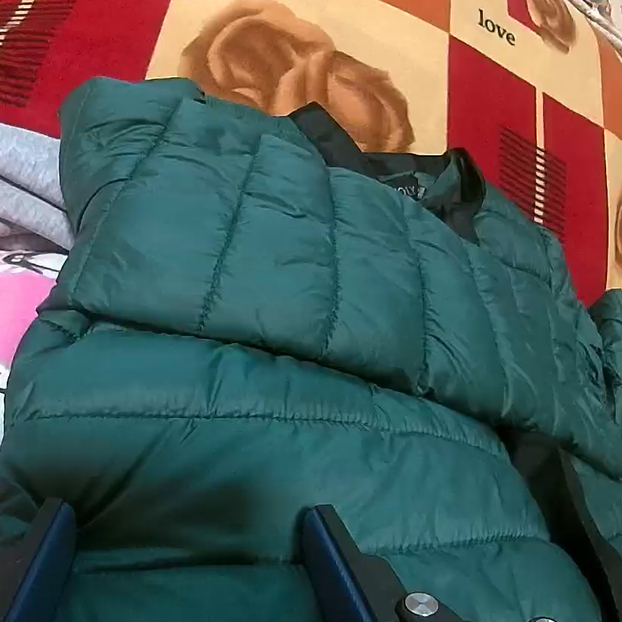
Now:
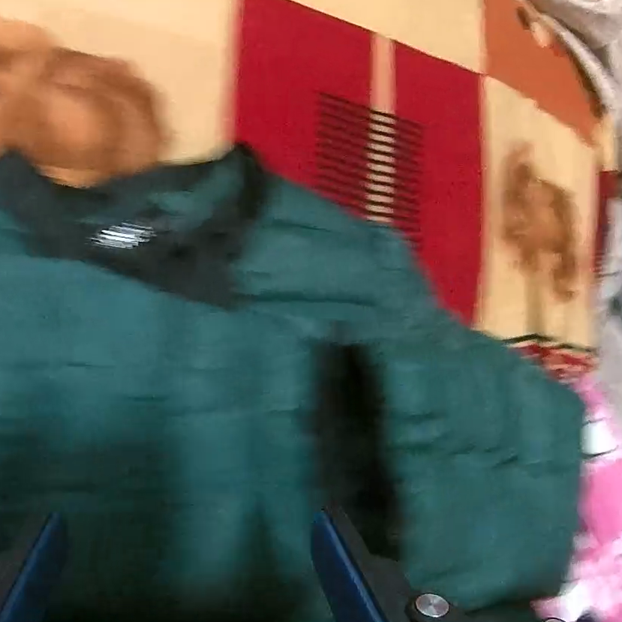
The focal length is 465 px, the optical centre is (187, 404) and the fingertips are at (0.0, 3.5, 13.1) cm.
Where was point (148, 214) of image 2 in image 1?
[410, 182]
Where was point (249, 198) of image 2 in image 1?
[466, 188]
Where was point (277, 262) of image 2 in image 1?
[491, 235]
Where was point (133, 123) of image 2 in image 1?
[391, 119]
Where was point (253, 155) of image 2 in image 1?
[466, 158]
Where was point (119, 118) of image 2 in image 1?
[382, 113]
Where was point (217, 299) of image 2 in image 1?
[472, 241]
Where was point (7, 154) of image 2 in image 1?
[310, 109]
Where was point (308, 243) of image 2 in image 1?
[506, 228]
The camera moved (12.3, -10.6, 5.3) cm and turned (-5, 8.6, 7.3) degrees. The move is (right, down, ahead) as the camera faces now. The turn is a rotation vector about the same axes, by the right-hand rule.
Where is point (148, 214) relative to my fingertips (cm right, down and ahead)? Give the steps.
Match in image 1: (410, 182)
Lens distortion: too large to triangulate
Depth by eye ≈ 24.7 cm
Right of the camera ≈ -2.2 cm
Down from the camera ≈ -10.7 cm
Offset = (right, down, depth) − fingertips = (-2.2, -10.7, 24.7) − (0.0, 3.5, 13.1) = (-2.2, -14.2, 11.6) cm
Would closing now pinch that exact spot? no
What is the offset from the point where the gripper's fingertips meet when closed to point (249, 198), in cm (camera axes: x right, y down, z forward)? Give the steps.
Match in image 1: (466, 188)
Lens distortion: too large to triangulate
Depth by eye ≈ 25.5 cm
Right of the camera ≈ 3.7 cm
Down from the camera ≈ -12.3 cm
Offset = (right, down, depth) − fingertips = (3.7, -12.3, 25.5) − (0.0, 3.5, 13.1) = (3.7, -15.8, 12.4) cm
Would closing now pinch that exact spot? no
